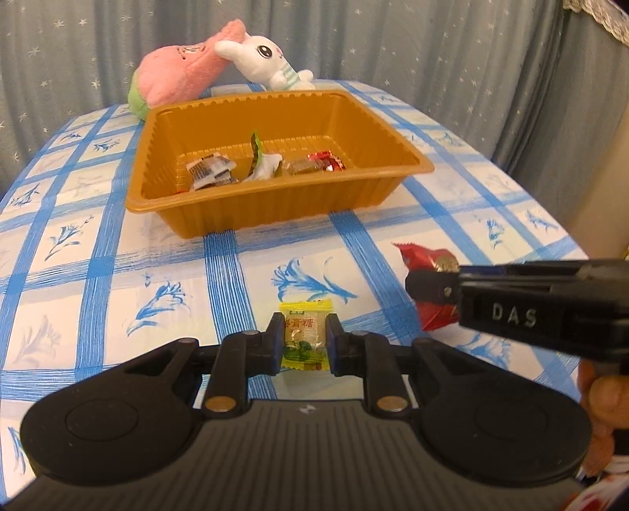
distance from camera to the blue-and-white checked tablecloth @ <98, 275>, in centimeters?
20.6 cm

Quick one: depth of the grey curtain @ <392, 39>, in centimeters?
67.6 cm

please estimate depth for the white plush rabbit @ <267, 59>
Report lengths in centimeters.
40.0 cm

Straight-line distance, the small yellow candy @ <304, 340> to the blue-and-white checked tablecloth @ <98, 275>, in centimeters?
19.4 cm

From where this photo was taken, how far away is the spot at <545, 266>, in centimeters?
13.3 cm

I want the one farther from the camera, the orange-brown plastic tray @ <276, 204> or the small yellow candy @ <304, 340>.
the orange-brown plastic tray

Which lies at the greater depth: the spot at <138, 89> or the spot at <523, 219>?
the spot at <138, 89>

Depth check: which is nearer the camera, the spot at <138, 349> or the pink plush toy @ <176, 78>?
the spot at <138, 349>

